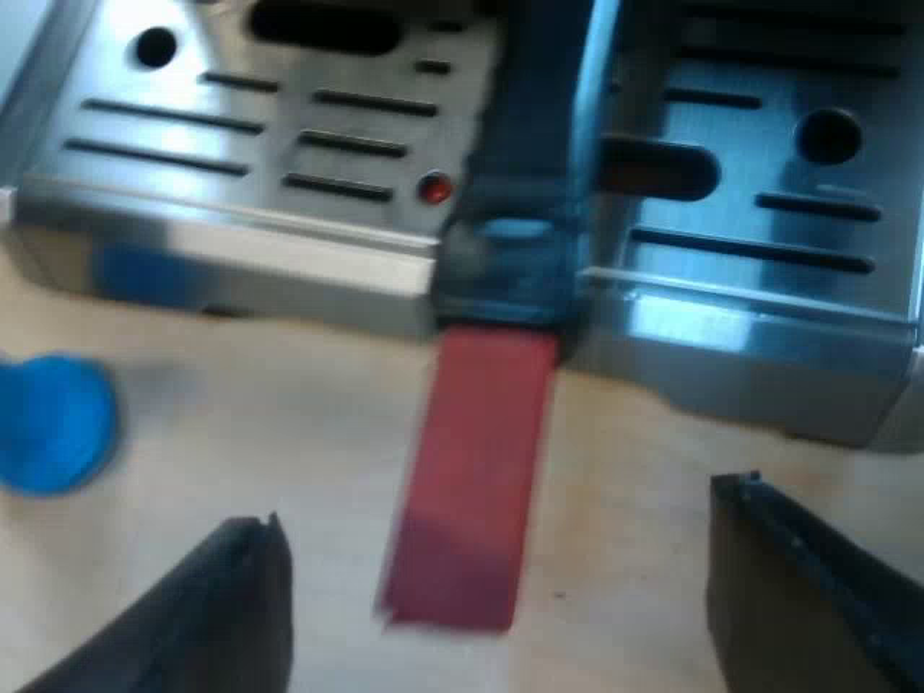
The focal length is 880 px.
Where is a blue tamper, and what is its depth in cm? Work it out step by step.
Location: (51, 426)
Edge pixels: (60, 355), (60, 494)
Apparent span = 494 - 355 = 139 px
True span ~ 4.9 cm
Distance = focal length * true span / apparent span = 880 * 4.9 / 139 = 31.0 cm
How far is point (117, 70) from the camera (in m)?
0.301
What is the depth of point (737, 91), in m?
0.265
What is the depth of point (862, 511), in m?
0.274
